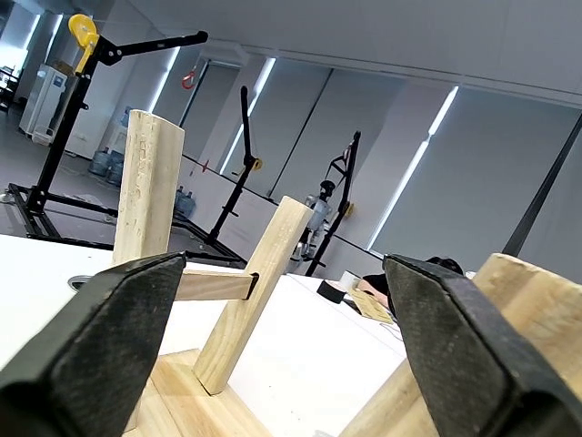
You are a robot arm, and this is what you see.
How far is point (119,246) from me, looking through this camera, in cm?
roughly 15.4 centimetres

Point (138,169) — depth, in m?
roughly 0.161 metres

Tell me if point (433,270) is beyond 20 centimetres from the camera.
no

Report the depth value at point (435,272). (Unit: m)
roughly 0.074 metres

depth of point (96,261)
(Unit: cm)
roughly 43.6 centimetres

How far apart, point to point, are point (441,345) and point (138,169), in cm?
roughly 16.9 centimetres

